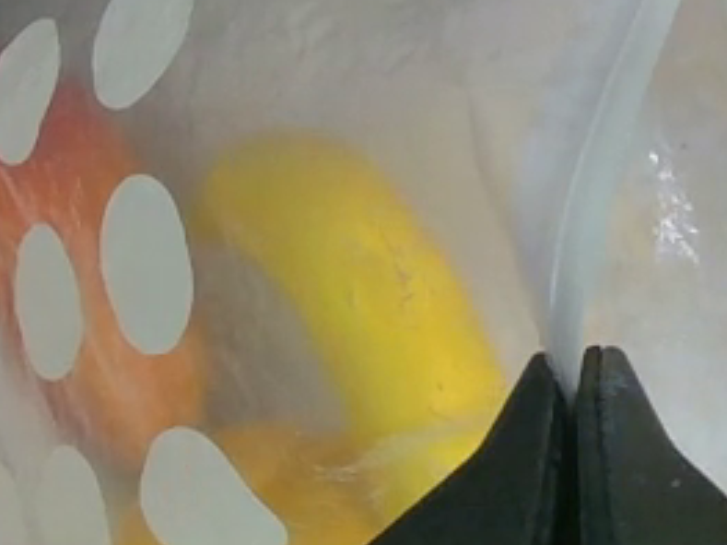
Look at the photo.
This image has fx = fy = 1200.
pixel column 526, row 380 further than 9 cm from cam
Answer in JSON.
Answer:
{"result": true}
how far away is pixel column 203, row 89 from pixel column 526, row 380
Use centimeters. Answer in JSON.
Answer:
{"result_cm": 10.3}
what depth is pixel column 9, row 148 at
Use centimeters. Answer in JSON.
Answer:
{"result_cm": 26.1}
Is pixel column 203, row 89 more in the foreground than pixel column 34, row 53? Answer in JSON.
Answer:
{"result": true}
Does pixel column 9, row 81 fall at a range of less than 14 cm from the camera? Answer in JSON.
Answer:
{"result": false}
Estimate the camera's range to pixel column 147, row 275. Use centimeters. Answer in JSON.
Answer:
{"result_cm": 22.0}
I'd like the distance from the camera to pixel column 87, row 114. Use centimeters. Answer in JSON.
Answer:
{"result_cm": 23.8}
